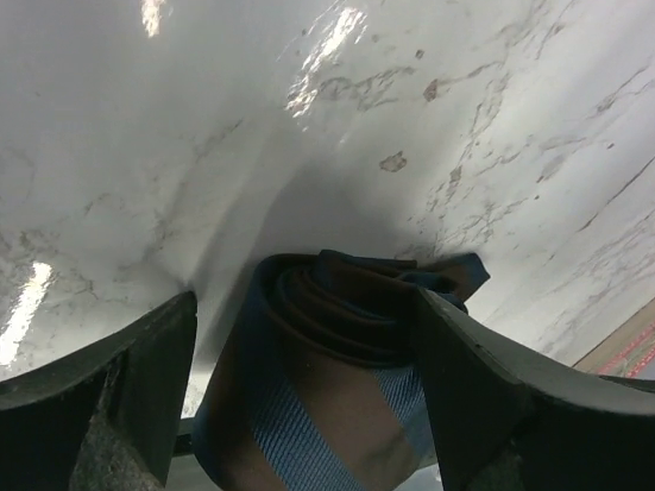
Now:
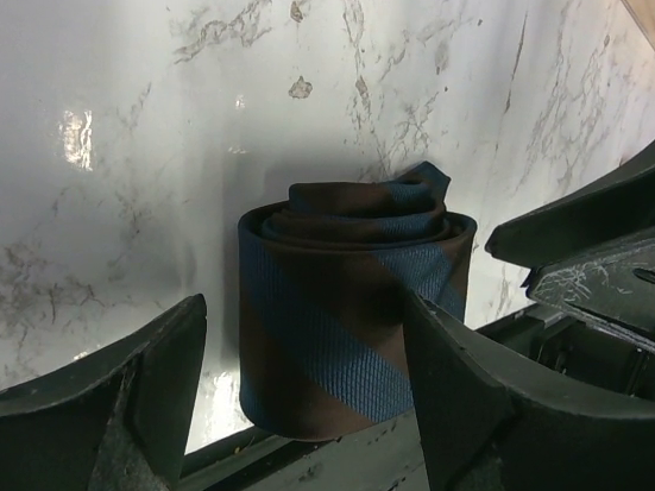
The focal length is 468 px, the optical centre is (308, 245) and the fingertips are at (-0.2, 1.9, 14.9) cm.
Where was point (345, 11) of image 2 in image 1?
[482, 102]
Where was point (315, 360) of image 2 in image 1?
[268, 433]
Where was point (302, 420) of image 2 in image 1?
[240, 479]
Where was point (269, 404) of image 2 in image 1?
[210, 445]
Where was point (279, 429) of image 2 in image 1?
[214, 472]
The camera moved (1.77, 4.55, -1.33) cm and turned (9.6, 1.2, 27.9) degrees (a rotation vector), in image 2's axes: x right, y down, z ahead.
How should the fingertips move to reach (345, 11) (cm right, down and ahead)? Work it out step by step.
Match in image 1: (482, 102)
Lens distortion: small
With the camera's turn undone = (482, 102) rotated by (-9.6, -1.2, -27.9) degrees = (399, 124)
Shift in y = 124 − 11 = 113 px
Pixels from centre = 124 − 245 = -121 px
Depth = (focal length × move down − pixels from centre × move ahead) ÷ shift = (468 × 4.55 − (-121) × (-1.33)) ÷ 113 = (2129.4 − 160.93) ÷ 113 = 1968.47 ÷ 113 = 17.4 cm
Right of the camera = (x − centre x) × depth ÷ focal length = (345 − 308) × 17.4 ÷ 468 = 1.4 cm
Down from the camera = (y − centre y) × depth ÷ focal length = (11 − 245) × 17.4 ÷ 468 = -8.7 cm
From the fingertips = (right, down, depth) − fingertips = (1.4, -8.7, 17.4) − (-0.2, 1.9, 14.9) = (1.6, -10.6, 2.5) cm
Is that point where the fingertips would close? no
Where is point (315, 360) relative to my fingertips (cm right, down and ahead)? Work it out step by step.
Match in image 1: (268, 433)
Lens distortion: small
With the camera's turn undone = (268, 433) rotated by (-9.6, -1.2, -27.9) degrees = (375, 528)
Shift in y = 528 − 360 = 168 px
Pixels from centre = 528 − 245 = 283 px
Depth = (focal length × move down − pixels from centre × move ahead) ÷ shift = (468 × 4.55 − 283 × (-1.33)) ÷ 168 = (2129.4 − (-376.39)) ÷ 168 = 2505.79 ÷ 168 = 14.9 cm
Right of the camera = (x − centre x) × depth ÷ focal length = (315 − 308) × 14.9 ÷ 468 = 0.2 cm
Down from the camera = (y − centre y) × depth ÷ focal length = (360 − 245) × 14.9 ÷ 468 = 3.7 cm
From the fingertips = (right, down, depth) − fingertips = (0.2, 3.7, 14.9) − (-0.2, 1.9, 14.9) = (0.4, 1.8, 0.0) cm
Is that point where the fingertips would close? maybe
